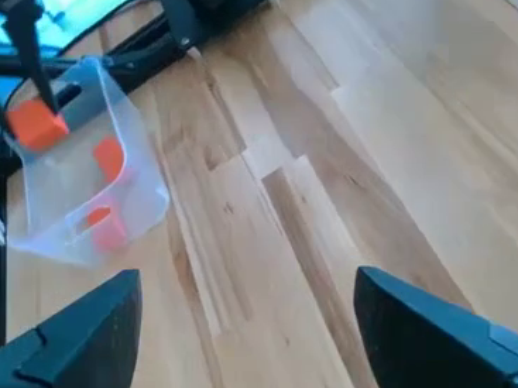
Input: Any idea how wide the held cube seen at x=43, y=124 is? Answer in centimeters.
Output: The span of the held cube seen at x=43, y=124 from edge to edge is 3.4 centimetres.
